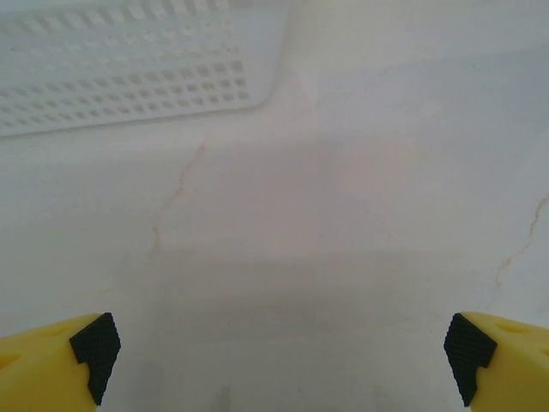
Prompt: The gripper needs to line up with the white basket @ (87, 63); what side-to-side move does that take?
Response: 107 millimetres to the left

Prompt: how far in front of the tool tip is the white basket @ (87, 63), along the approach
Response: 131 millimetres

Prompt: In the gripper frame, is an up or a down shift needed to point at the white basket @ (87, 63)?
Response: up

